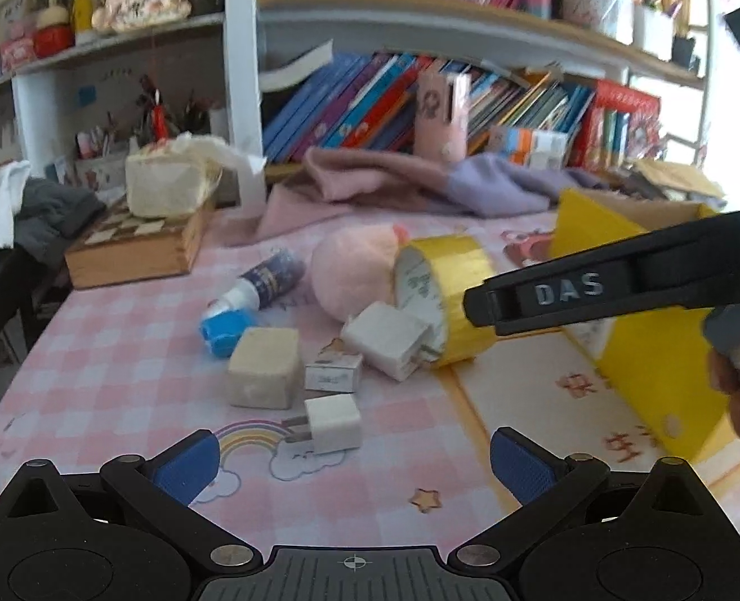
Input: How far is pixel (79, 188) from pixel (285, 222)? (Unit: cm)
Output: 35.1 centimetres
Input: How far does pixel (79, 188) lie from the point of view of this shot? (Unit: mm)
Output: 521 millimetres
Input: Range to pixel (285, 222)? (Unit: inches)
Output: 20.0 inches
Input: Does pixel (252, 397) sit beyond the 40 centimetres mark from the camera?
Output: No
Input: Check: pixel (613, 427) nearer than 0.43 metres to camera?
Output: Yes
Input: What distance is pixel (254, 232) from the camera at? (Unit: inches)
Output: 19.1 inches
